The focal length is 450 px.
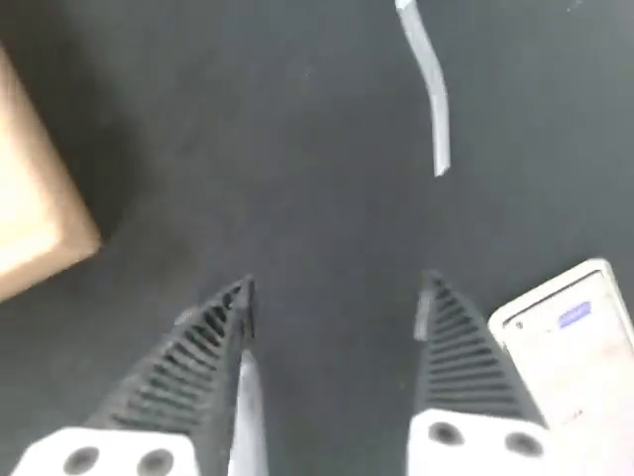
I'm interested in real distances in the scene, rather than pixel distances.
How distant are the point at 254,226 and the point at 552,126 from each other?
7.05 inches

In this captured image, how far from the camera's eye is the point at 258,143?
0.731ft

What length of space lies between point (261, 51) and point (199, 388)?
0.600ft

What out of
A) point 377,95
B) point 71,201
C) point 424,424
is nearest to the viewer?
point 424,424

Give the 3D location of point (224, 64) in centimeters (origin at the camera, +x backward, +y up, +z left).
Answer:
(-22.2, 8.3, 4.3)

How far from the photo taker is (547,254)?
24.8cm

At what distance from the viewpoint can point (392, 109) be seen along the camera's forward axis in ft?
0.78

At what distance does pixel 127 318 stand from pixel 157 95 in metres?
0.10

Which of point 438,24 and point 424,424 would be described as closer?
point 424,424

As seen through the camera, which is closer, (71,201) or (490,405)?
(490,405)

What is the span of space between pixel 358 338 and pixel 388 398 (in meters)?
0.03

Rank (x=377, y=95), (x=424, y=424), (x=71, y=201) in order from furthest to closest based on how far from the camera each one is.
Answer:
(x=377, y=95), (x=71, y=201), (x=424, y=424)

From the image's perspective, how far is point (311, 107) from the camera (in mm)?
230

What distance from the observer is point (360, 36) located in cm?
23.8

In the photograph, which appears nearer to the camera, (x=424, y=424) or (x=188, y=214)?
(x=424, y=424)

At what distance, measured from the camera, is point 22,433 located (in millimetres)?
189

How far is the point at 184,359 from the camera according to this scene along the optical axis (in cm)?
9.9

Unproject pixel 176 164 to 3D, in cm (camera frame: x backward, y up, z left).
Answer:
(-21.2, 3.2, 6.3)

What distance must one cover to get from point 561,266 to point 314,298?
0.14 metres

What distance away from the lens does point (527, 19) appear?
258 millimetres

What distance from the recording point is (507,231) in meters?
0.24

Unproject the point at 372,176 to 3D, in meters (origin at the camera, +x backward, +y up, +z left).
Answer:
(-0.232, 0.029, -0.032)

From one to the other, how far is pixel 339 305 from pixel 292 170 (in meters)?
0.07
